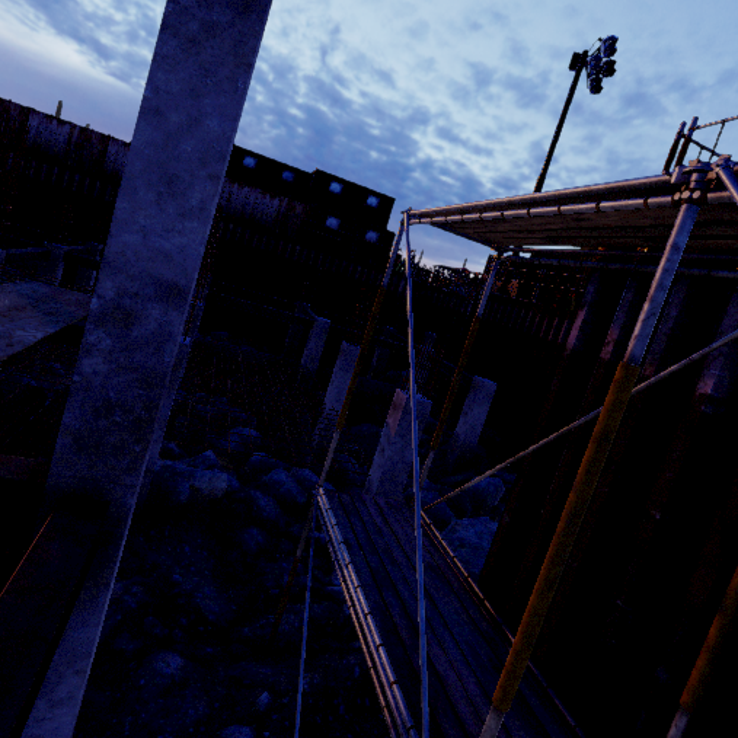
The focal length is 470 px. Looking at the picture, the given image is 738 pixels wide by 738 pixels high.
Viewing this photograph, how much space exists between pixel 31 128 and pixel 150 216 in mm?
29305

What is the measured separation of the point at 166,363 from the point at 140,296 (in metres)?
0.52

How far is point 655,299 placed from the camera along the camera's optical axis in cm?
236

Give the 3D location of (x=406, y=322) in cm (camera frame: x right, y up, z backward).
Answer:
(283, 358, -3492)

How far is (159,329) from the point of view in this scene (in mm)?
3326

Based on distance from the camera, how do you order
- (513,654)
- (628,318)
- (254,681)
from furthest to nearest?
(254,681)
(628,318)
(513,654)

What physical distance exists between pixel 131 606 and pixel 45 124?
1095 inches

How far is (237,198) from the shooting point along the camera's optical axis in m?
27.8

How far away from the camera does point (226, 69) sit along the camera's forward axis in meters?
2.99

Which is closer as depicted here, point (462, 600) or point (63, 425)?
point (63, 425)

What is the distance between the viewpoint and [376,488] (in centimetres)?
1012

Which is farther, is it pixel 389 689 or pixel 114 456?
pixel 389 689

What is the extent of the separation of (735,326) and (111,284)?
4583 mm

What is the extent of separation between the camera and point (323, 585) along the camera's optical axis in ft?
31.2

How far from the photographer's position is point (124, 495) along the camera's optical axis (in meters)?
3.58

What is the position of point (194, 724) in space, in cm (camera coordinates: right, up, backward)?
(-200, -403, -563)

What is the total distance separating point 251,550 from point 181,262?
791cm

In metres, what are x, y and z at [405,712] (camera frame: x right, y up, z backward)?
(0.26, -2.48, -3.62)

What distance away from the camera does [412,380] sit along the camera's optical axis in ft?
15.0

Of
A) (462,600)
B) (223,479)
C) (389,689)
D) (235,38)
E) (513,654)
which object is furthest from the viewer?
(223,479)

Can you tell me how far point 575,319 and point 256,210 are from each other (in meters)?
26.7

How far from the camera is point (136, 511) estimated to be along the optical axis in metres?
8.73

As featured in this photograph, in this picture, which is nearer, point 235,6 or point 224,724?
point 235,6
